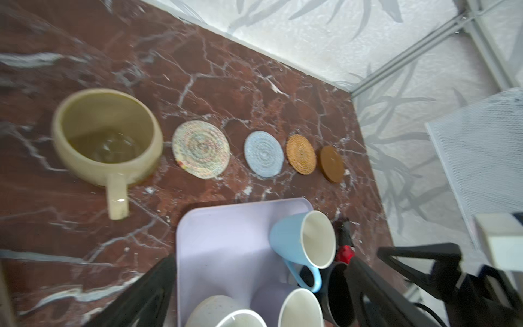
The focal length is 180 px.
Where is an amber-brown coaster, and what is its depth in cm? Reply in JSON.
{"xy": [300, 153], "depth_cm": 49.4}
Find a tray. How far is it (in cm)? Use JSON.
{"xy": [227, 260], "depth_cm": 31.5}
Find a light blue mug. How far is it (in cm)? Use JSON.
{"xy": [313, 244], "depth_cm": 34.8}
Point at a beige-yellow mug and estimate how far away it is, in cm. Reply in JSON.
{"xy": [108, 139], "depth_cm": 26.5}
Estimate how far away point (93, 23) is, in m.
0.307
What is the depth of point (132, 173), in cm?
20.6
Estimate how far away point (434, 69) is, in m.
0.624
